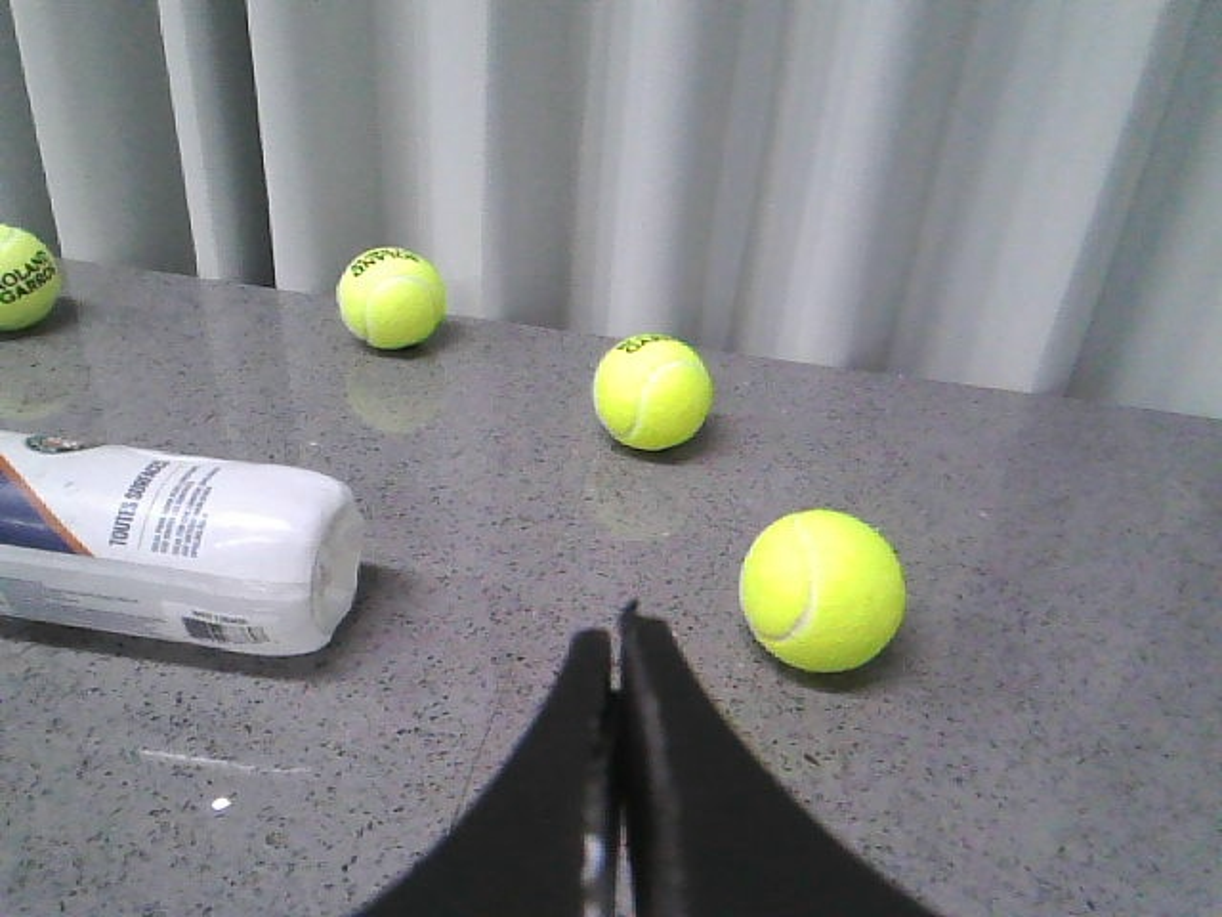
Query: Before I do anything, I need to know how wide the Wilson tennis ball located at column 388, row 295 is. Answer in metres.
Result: Something like 0.068m.
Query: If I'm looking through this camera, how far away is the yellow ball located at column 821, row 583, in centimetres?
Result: Close to 36.9cm.
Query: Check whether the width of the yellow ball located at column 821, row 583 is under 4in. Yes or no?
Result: Yes.
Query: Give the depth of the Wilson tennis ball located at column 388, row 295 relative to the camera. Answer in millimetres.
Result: It's 599mm away.
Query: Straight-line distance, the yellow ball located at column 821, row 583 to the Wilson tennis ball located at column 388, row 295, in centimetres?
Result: About 35.2cm, straight-line.
